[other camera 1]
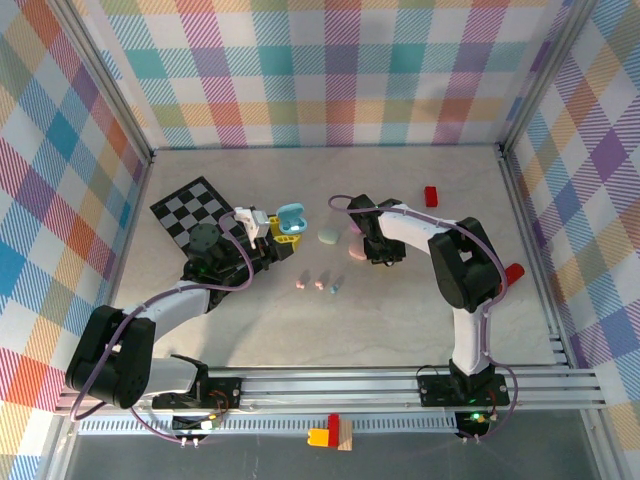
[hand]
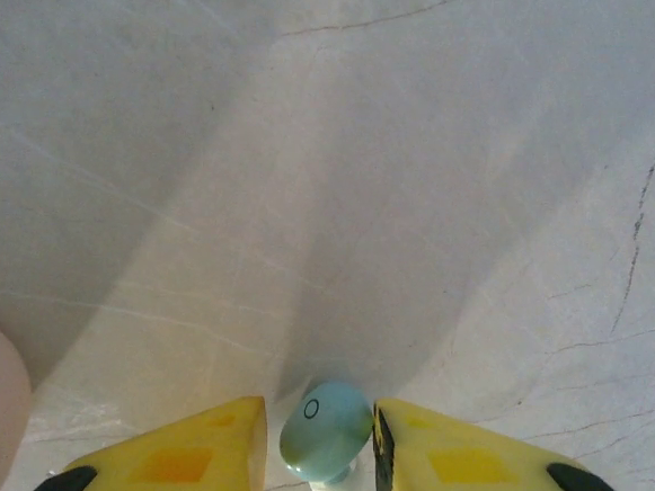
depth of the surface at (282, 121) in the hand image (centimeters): 8.1
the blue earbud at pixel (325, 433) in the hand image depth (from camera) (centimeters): 8.6
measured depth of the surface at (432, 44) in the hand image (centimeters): 8.6
